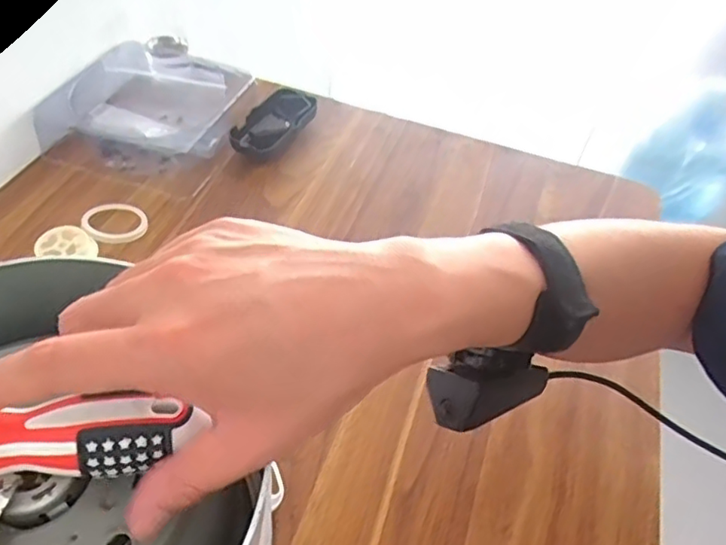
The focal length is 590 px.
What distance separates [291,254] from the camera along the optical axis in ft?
0.777

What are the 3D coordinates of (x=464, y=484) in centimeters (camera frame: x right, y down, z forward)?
(6.9, 14.4, 40.1)

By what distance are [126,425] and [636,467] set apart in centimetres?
35.8

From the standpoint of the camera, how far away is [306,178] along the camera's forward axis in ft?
2.009

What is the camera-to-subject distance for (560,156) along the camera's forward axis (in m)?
1.887

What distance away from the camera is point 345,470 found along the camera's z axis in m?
0.401

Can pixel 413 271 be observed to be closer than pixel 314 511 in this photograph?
Yes

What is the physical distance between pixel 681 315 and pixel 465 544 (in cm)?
19.2

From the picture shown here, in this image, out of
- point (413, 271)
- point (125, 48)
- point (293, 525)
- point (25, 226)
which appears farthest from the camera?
point (125, 48)

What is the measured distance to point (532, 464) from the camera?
16.42 inches

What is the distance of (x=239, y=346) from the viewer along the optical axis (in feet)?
0.700

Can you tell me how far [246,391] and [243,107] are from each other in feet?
1.583

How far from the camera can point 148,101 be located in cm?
65.9

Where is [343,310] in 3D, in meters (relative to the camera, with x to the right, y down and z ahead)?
(-0.008, 0.015, 0.226)

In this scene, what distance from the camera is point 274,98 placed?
660mm

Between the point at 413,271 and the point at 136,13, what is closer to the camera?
the point at 413,271

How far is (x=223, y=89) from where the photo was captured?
64.0 cm

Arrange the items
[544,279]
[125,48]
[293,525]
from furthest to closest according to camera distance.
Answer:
1. [125,48]
2. [293,525]
3. [544,279]

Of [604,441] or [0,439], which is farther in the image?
[604,441]

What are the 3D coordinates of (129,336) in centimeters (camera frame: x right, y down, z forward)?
(-8.1, 2.2, 20.5)

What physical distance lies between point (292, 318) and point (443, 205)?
16.25 inches

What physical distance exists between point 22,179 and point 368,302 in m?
0.491

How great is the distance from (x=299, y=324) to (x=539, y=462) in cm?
27.3
